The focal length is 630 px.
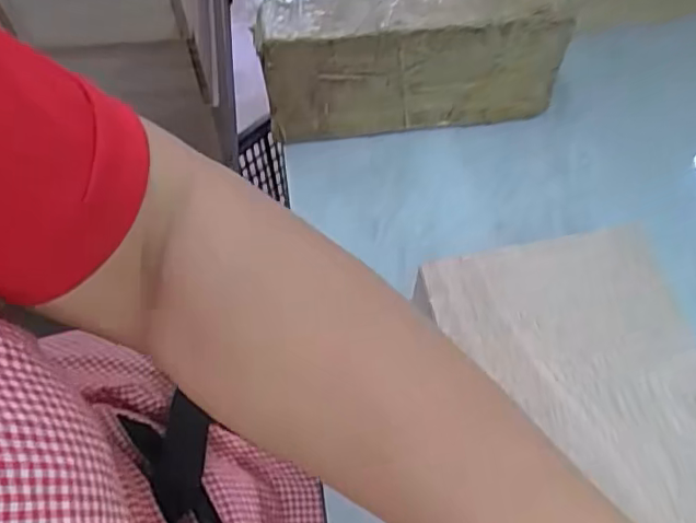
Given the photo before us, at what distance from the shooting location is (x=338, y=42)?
15.67 inches

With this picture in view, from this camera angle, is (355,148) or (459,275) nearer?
(459,275)

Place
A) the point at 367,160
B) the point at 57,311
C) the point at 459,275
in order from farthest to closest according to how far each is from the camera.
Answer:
the point at 367,160 → the point at 459,275 → the point at 57,311

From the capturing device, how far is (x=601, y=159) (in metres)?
0.475

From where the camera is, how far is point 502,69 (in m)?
0.438

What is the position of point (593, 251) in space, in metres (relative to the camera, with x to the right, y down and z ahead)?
(0.128, -0.006, 0.330)

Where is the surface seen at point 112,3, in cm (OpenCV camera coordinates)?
(-17.0, -18.6, 45.2)

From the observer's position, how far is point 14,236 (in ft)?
0.613

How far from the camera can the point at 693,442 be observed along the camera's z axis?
0.966 ft

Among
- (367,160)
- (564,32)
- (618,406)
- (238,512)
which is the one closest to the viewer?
(618,406)

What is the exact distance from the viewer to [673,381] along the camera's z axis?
0.309 metres

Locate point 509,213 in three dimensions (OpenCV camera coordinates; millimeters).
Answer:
(119, -35, 465)

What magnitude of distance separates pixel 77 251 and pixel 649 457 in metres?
0.257

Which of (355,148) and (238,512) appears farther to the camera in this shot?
(355,148)

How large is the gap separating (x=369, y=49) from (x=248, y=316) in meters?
0.255

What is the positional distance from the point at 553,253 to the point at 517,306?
0.115 feet

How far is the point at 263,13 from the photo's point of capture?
405mm

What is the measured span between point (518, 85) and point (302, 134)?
0.162 metres

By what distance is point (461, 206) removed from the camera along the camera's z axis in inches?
18.36

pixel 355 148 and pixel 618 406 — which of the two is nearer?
pixel 618 406

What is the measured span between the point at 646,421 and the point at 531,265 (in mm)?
91

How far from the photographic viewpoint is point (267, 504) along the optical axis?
38.9 centimetres

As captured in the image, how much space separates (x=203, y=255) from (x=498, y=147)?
32.0 centimetres
